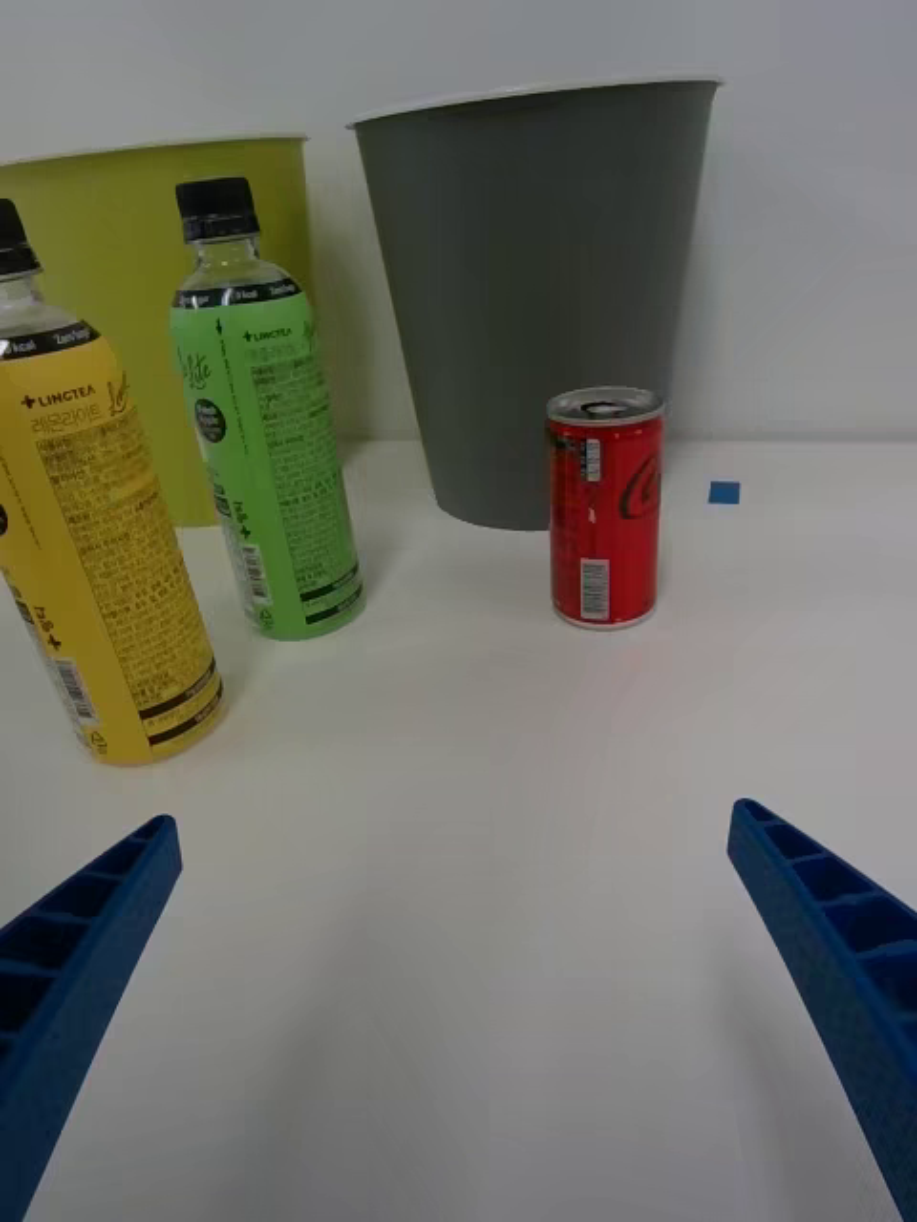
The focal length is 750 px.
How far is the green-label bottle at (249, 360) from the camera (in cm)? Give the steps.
Physical span ≈ 20.4 cm
Opposite edges: (212, 180), (306, 636)
Apparent span = √((306 - 212)² + (636 - 180)²) = 466 px
Depth = focal length · physical span / apparent span = 750 · 20.4 / 466 = 32.8 cm
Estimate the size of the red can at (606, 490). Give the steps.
Physical span ≈ 11.3 cm
Opposite edges: (606, 388), (606, 627)
Apparent span = 627 - 388 = 239 px
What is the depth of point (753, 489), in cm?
49.6
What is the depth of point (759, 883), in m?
0.134
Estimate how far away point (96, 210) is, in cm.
41.2
